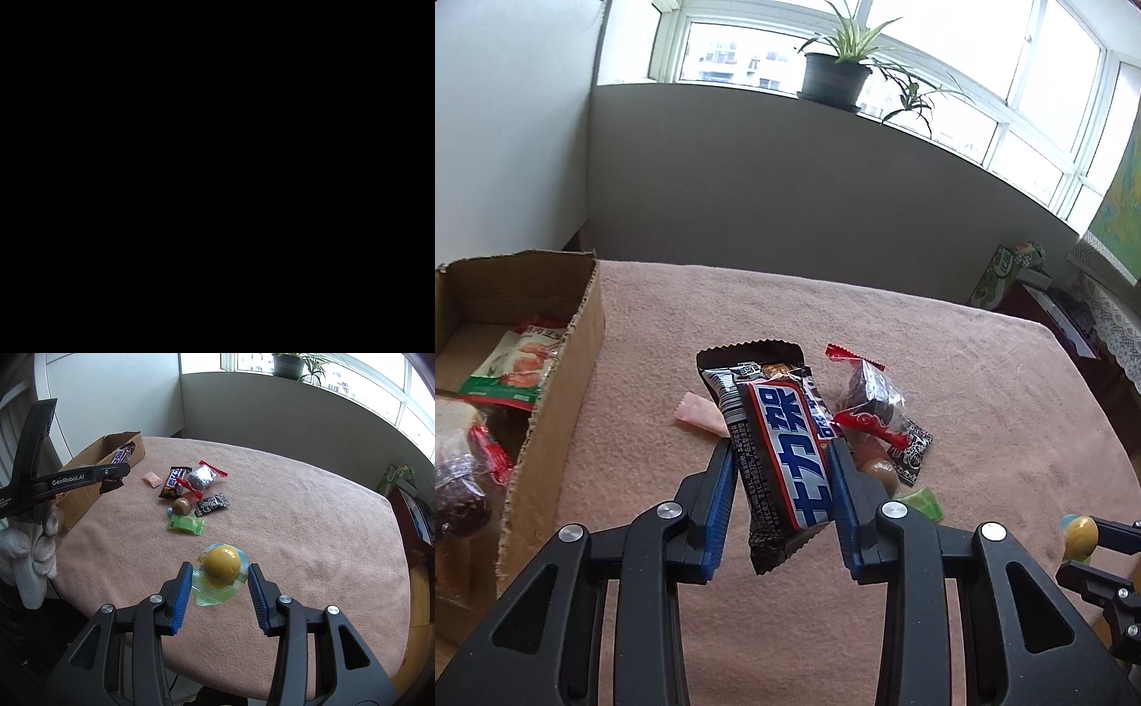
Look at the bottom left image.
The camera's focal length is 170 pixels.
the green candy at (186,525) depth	8.4 inches
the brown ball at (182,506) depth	8.9 inches
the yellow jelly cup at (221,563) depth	4.1 inches
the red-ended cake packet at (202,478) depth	9.4 inches
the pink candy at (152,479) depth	11.3 inches
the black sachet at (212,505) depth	9.3 inches
